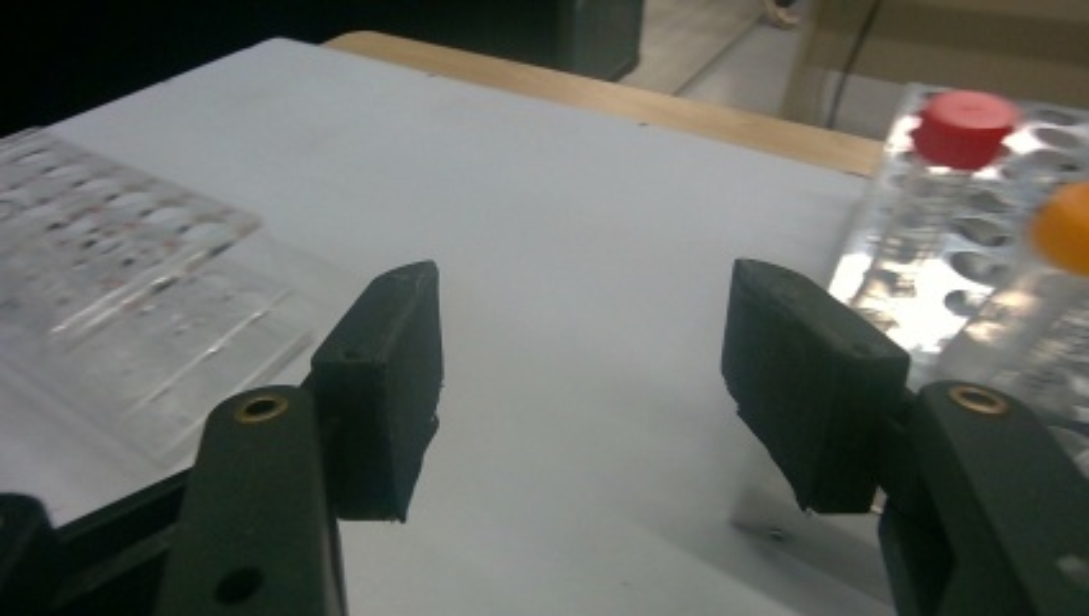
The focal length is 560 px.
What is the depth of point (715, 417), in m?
0.231
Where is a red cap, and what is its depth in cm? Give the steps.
Location: (961, 127)
Endpoints: (950, 166), (975, 93)
Size in the image = √((975 − 950)² + (166 − 93)²) = 77 px
Real size ≈ 2.0 cm
Distance = focal length × real size ÷ size in the image = 560 × 2.0 ÷ 77 = 14.5 cm
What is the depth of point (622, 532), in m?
0.198
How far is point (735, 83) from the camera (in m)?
2.122
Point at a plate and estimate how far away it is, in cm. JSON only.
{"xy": [114, 296], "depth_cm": 18.7}
